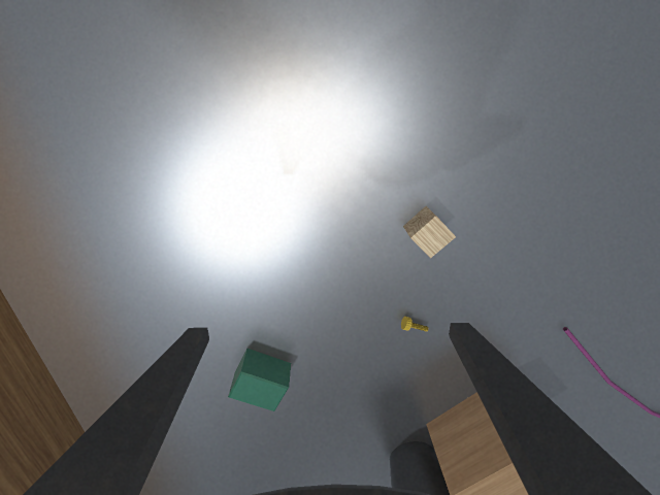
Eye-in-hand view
> How far back from the lens is the bolt seen at x=408, y=324?
A. 303 mm B. 475 mm
A
> Depth of the cup seen at x=417, y=469 from the viewer?
A. 351 mm B. 215 mm
A
> Please tell me the depth of the block seen at x=428, y=232 as seen from the camera.
A. 1168 mm B. 543 mm C. 2512 mm D. 253 mm
D
> Out of the point at x=263, y=430 and the point at x=90, y=106, which is closer in?
A. the point at x=90, y=106 B. the point at x=263, y=430
A
> How far into the scene is the point at x=352, y=38, counting from the camera?
A. 221 mm B. 110 mm C. 442 mm
A
> What depth would a depth sensor at the camera report for the point at x=492, y=310?
A. 146 mm B. 314 mm C. 68 mm D. 31 mm
B
> What distance separates the cup seen at x=417, y=469 from the bolt seen at x=408, y=324?
A. 168 mm B. 362 mm C. 783 mm D. 1694 mm
A
> What's the distance to the point at x=658, y=370 from the camera position?
A. 354 mm B. 252 mm C. 498 mm D. 700 mm
A
